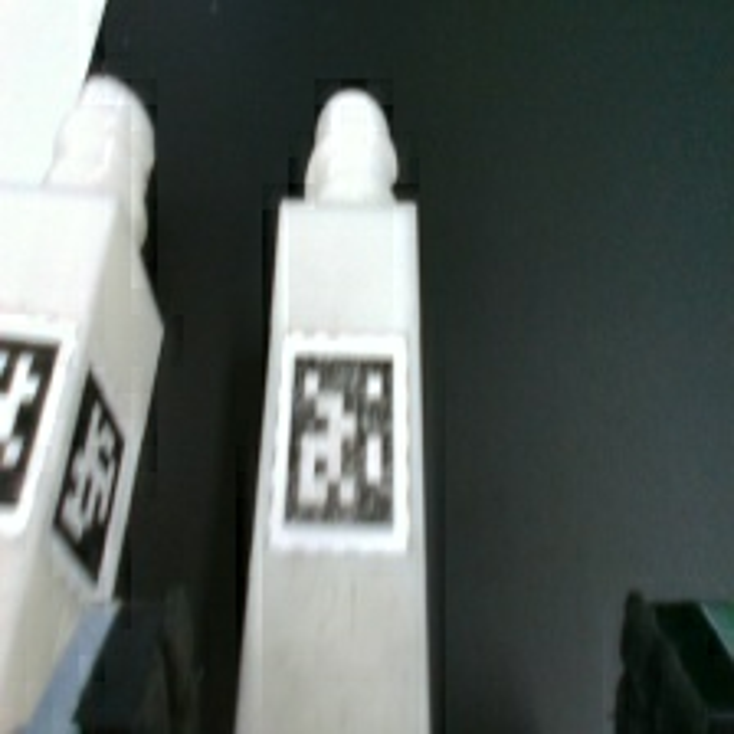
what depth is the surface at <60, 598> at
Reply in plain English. About 0.096 meters from the camera.
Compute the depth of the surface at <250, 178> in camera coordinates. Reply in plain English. Depth: 0.153 meters.
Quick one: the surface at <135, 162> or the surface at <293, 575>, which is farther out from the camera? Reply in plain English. Farther: the surface at <135, 162>
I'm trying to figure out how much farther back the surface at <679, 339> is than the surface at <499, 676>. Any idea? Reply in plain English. 0.027 meters, approximately.
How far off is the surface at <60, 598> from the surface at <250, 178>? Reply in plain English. approx 0.082 meters
